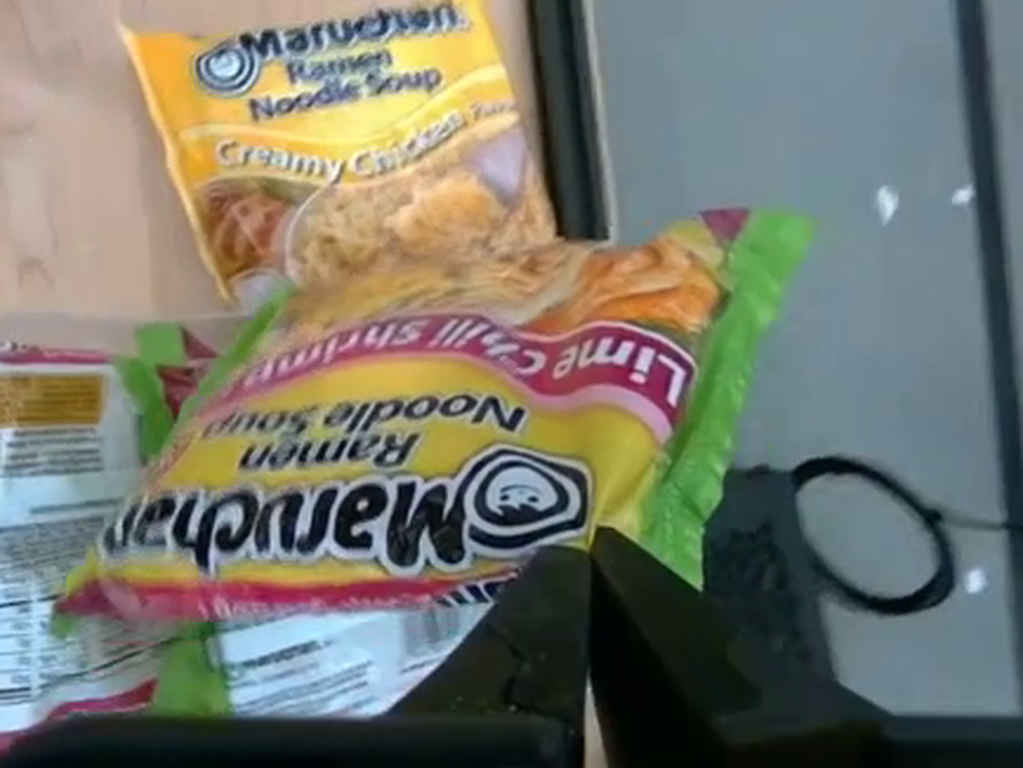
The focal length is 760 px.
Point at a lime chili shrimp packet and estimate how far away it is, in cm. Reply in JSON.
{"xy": [41, 422], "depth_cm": 19.5}
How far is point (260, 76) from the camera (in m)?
0.267
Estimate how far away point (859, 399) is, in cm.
135.0
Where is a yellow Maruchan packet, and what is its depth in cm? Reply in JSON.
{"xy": [340, 121], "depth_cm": 27.0}
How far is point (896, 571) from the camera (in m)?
1.323
